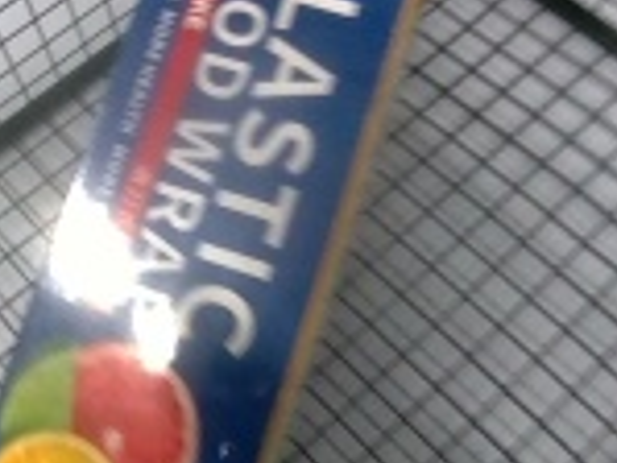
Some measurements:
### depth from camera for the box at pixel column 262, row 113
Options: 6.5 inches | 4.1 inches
6.5 inches

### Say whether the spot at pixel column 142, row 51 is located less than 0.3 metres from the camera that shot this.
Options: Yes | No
Yes

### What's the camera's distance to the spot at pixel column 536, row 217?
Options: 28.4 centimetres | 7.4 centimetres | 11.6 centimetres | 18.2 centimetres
28.4 centimetres

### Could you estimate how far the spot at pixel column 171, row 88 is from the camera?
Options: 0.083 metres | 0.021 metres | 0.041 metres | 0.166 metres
0.166 metres

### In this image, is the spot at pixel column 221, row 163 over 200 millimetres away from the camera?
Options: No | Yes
No

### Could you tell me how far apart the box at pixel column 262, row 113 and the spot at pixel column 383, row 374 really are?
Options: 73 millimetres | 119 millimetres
119 millimetres

